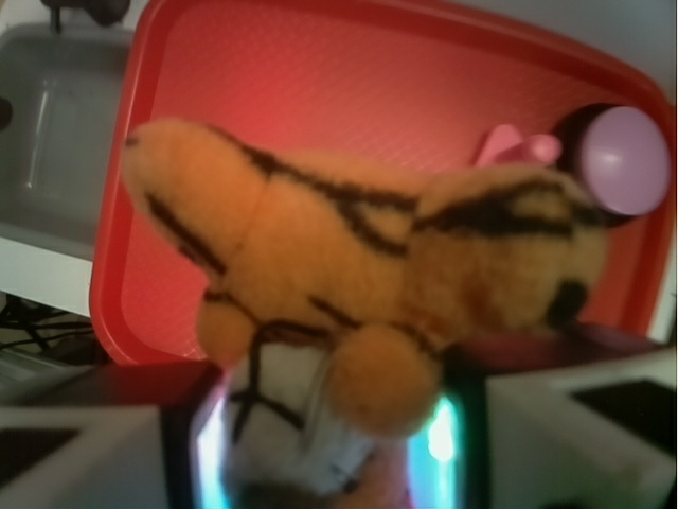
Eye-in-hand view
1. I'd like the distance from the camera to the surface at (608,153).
20.1 centimeters.
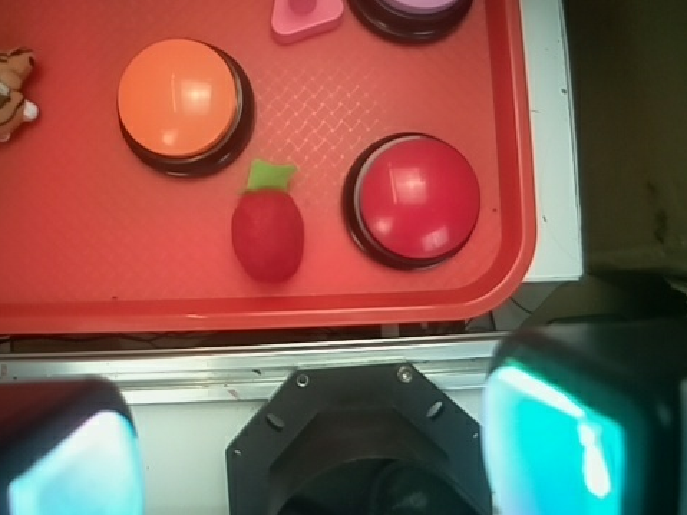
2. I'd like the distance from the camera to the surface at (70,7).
29.8 centimeters.
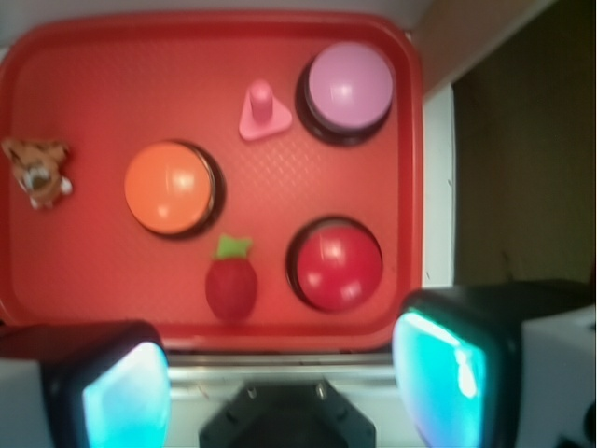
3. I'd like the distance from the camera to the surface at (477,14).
18.3 centimeters.
